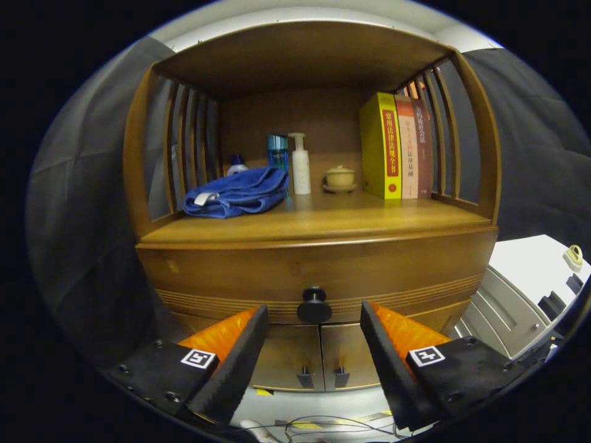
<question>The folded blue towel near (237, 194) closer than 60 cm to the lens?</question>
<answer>yes</answer>
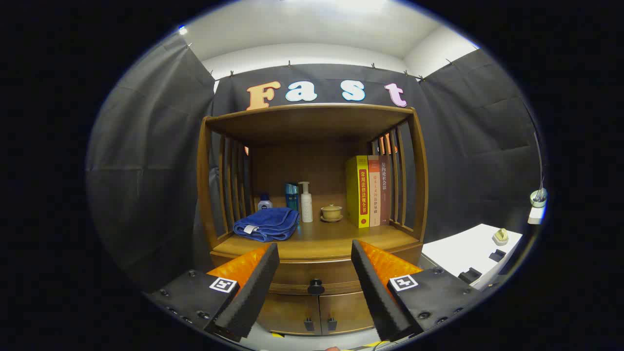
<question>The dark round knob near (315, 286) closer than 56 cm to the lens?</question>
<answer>yes</answer>
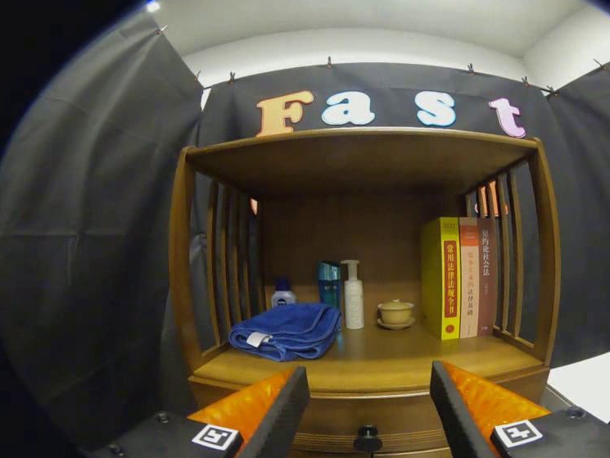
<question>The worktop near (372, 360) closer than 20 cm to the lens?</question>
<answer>no</answer>
